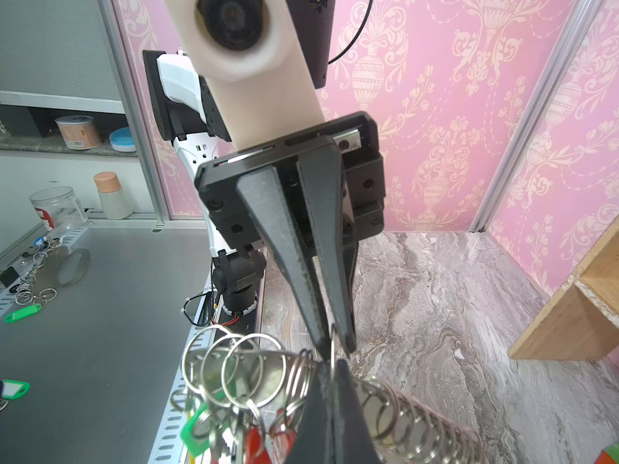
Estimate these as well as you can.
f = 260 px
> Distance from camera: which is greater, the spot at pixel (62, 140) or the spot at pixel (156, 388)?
spot at pixel (62, 140)
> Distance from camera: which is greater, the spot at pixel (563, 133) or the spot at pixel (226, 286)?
spot at pixel (563, 133)
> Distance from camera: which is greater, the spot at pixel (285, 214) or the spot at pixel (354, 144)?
spot at pixel (354, 144)
